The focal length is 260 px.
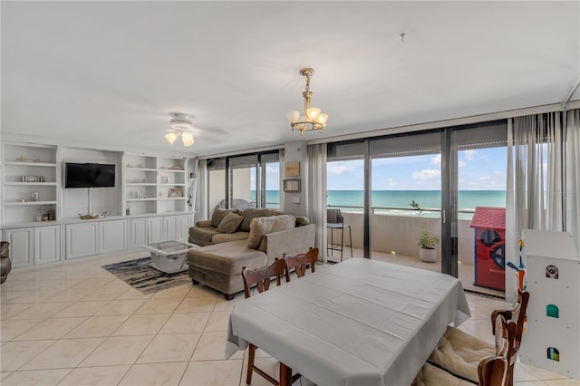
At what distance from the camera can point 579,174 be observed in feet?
9.23

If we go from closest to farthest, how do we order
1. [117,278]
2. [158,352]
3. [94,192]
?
1. [158,352]
2. [117,278]
3. [94,192]

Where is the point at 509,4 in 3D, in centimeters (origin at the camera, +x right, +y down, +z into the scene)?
(117, -100, 138)

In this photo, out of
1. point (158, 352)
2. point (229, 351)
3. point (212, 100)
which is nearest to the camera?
point (229, 351)

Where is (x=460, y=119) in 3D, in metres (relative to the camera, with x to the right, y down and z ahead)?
(2.32, -1.00, 3.53)

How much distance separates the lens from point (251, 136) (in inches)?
188

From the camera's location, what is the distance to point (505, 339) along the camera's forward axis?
43.3 inches

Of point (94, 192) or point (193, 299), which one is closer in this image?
point (193, 299)

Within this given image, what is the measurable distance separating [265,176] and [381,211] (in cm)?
282

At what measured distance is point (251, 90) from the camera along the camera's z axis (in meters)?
2.56

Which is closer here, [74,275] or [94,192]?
[74,275]

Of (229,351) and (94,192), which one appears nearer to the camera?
(229,351)

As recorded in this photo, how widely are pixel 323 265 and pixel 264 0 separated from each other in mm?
4303

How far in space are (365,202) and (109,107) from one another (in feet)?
12.8

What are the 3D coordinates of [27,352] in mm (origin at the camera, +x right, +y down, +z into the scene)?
(-2318, 1413, 2293)

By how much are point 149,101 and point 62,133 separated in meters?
2.95

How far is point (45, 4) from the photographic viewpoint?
1.38 meters

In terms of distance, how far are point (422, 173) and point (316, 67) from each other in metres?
2.73

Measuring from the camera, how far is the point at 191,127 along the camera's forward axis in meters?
3.56

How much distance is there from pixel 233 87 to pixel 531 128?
3508mm

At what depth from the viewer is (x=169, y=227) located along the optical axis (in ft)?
21.5

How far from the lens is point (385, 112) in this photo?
332 cm

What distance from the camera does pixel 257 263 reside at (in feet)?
12.1
